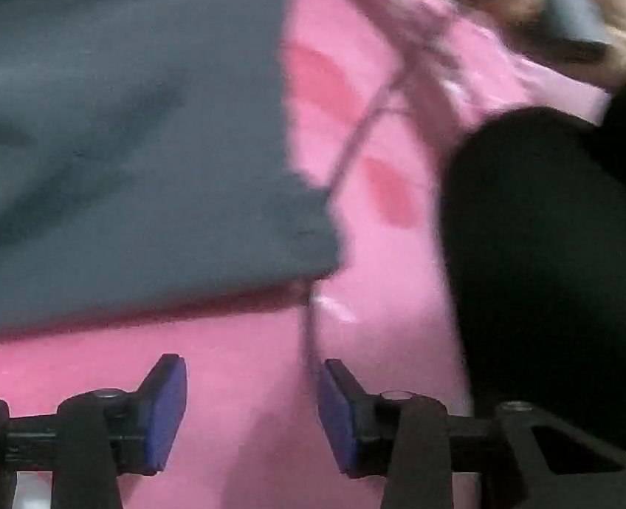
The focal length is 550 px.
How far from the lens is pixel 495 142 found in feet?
1.008

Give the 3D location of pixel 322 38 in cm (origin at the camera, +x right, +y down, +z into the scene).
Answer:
(0.8, -12.4, 30.3)

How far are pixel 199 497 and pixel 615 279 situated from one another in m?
0.210

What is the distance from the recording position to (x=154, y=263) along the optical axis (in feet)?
0.533

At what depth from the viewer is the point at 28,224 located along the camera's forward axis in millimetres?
140

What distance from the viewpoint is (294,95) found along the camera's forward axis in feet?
0.857

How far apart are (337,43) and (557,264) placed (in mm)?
176

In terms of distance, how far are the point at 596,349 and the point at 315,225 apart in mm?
144

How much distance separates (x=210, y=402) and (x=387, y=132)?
7.78 inches

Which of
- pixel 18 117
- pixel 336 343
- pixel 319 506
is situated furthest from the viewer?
pixel 336 343

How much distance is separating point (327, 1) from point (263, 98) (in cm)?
14.1

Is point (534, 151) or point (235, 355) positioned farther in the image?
point (534, 151)

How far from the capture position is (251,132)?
214 millimetres

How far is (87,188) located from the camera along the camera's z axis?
0.519ft

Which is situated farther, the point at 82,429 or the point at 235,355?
the point at 235,355

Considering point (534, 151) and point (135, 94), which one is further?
point (534, 151)

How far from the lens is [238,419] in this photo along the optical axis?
0.542 feet

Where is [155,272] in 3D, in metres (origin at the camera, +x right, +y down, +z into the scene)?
(-0.047, 0.005, 0.162)

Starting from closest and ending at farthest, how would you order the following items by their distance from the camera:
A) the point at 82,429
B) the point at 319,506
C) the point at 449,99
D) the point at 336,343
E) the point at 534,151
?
1. the point at 82,429
2. the point at 319,506
3. the point at 336,343
4. the point at 534,151
5. the point at 449,99

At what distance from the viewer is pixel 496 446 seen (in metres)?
0.088

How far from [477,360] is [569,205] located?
9.3cm

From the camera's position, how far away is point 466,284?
0.277m

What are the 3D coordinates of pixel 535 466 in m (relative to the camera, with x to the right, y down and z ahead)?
(0.035, 0.032, 0.075)
